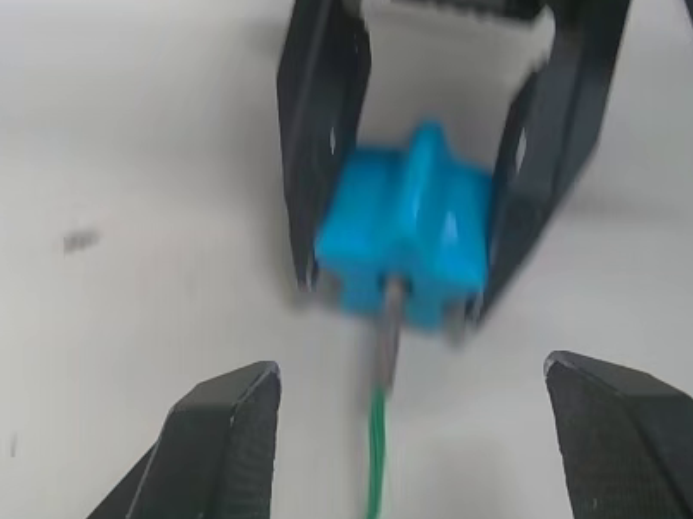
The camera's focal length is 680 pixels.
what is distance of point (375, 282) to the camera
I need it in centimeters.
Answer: It's roughly 13.0cm from the lens.
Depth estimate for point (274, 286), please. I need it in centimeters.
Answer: 14.4cm.
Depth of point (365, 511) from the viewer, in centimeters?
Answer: I'd estimate 11.8cm.
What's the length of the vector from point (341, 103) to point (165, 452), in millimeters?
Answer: Just about 82mm.
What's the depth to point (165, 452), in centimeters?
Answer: Roughly 6.7cm.
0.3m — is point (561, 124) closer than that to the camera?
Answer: Yes
